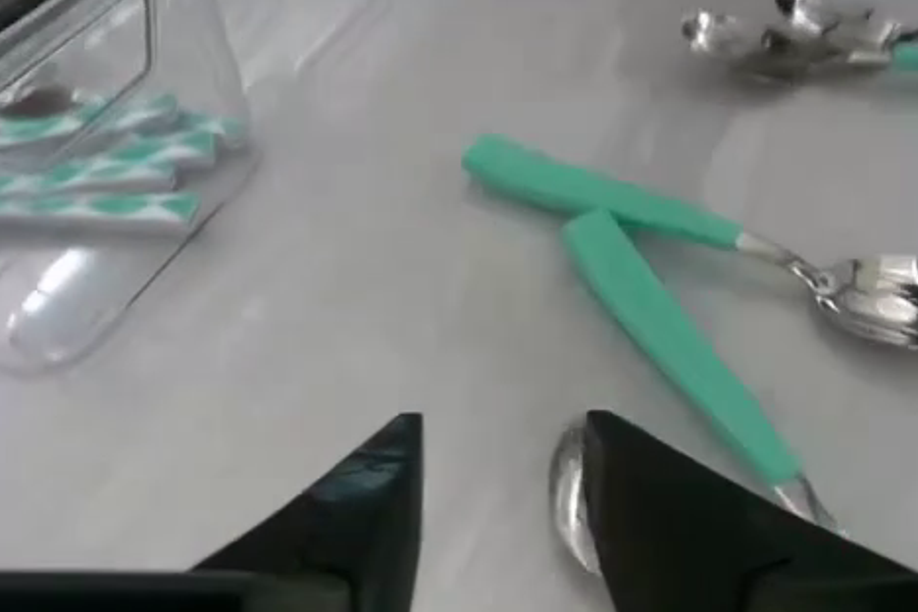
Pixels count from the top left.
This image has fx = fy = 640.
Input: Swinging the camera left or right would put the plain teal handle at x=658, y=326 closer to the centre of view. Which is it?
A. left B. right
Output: B
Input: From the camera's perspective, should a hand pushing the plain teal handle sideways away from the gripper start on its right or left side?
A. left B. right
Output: A
